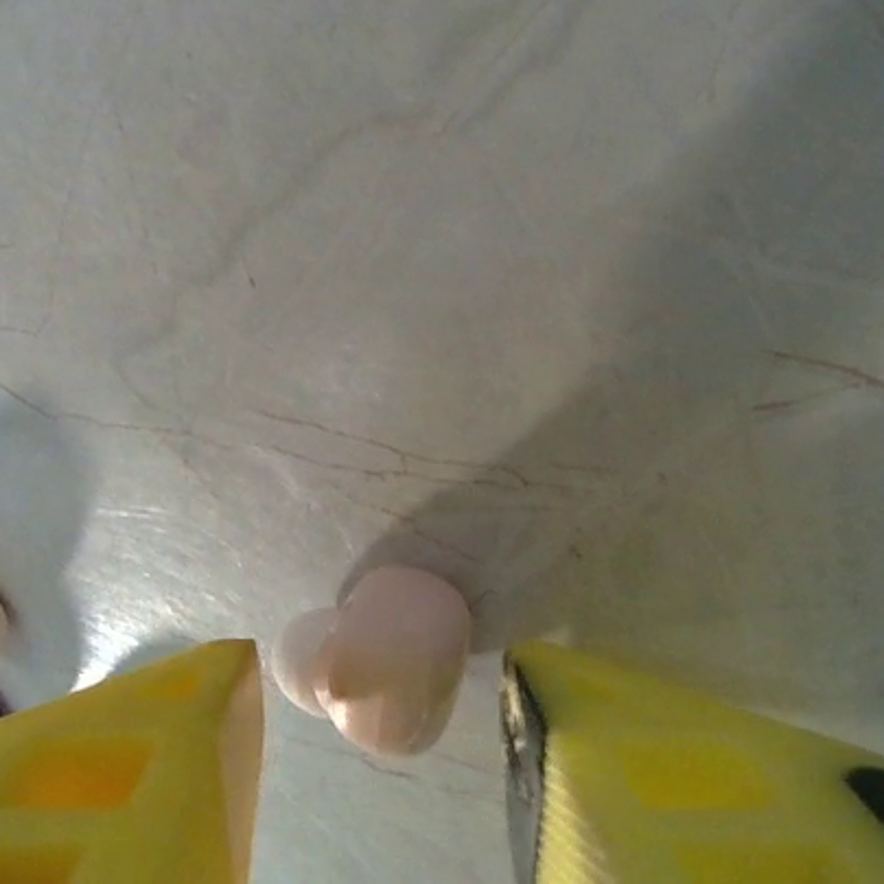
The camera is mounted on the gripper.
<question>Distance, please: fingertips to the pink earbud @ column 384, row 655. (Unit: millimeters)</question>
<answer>Estimated at 8 millimeters.</answer>
